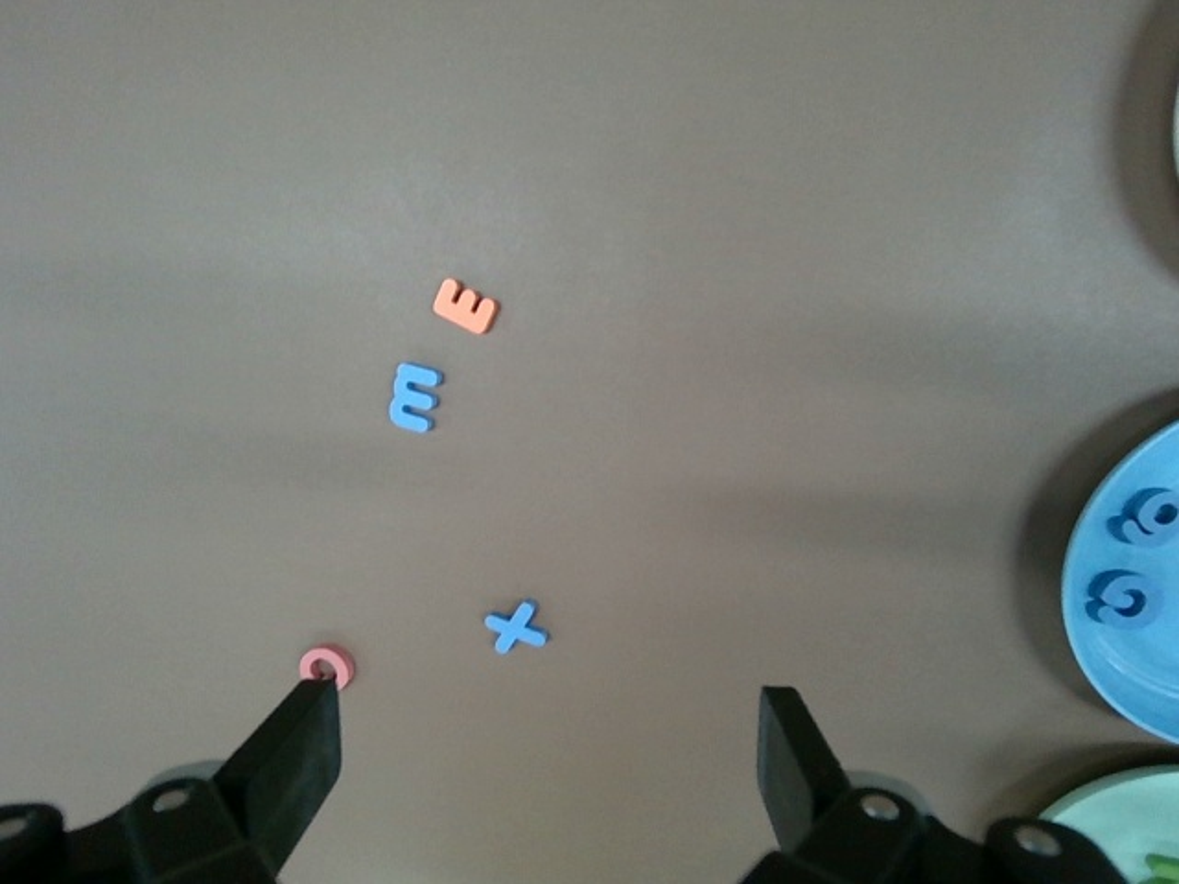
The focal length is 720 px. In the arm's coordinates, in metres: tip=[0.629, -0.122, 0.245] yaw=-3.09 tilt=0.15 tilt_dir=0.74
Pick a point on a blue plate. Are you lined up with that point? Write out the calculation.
Blue plate: at (1124, 547)
Spot straight below the gripper: (628, 478)
Gap right in the image ≈ 0.267 m
Gap up in the image ≈ -0.034 m
Image right, in the arm's axes = (cos(yaw), sin(yaw)) = (cos(-3.09), sin(-3.09)) = (-0.999, -0.052)
Image up, in the arm's axes = (-sin(yaw), cos(yaw)) = (0.052, -0.999)
Move = gap right × image right + gap up × image up = 0.267 × (-0.999, -0.052) + (-0.034) × (0.052, -0.999) = (-0.269, 0.020) m
Target = tip + move = (0.629, -0.122) + (-0.269, 0.020) = (0.360, -0.102) m
Distance to move = √((-0.269)² + 0.020²) = 0.270 m
Lined up (within 0.02 m)? 0.270 ≥ 0.02, so no
